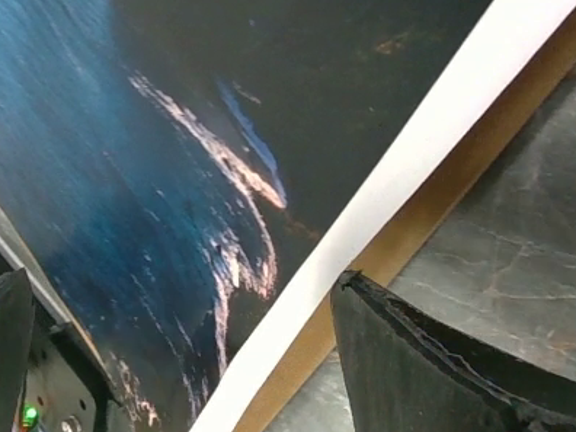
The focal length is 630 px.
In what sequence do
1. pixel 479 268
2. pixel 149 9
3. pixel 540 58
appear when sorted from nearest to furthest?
pixel 540 58, pixel 479 268, pixel 149 9

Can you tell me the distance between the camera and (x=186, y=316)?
23.6cm

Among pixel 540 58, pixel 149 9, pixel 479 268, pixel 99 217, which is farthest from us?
pixel 99 217

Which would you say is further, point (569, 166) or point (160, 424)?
point (160, 424)

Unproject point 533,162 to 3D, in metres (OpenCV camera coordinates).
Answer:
(0.051, -0.011, 0.142)

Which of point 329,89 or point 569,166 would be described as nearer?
point 569,166

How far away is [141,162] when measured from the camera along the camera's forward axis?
0.754 ft

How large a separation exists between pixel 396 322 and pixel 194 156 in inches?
4.55

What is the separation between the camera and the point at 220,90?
7.63 inches

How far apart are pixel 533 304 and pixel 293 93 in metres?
0.08

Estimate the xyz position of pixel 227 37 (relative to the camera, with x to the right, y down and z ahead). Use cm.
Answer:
(-1.8, -5.3, 18.6)

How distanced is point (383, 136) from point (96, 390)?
0.689ft

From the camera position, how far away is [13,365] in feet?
0.41

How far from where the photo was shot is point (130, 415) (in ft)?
0.95

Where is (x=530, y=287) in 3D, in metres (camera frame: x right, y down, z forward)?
(0.053, 0.016, 0.150)

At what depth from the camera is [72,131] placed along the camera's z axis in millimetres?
258

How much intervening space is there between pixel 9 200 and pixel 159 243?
0.431ft

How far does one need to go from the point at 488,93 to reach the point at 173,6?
0.10 metres

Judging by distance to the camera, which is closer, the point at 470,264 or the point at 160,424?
the point at 470,264

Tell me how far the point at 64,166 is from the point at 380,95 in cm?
16.6

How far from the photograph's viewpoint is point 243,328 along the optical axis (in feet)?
0.71

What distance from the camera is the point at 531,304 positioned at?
151 millimetres

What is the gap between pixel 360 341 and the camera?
0.432ft
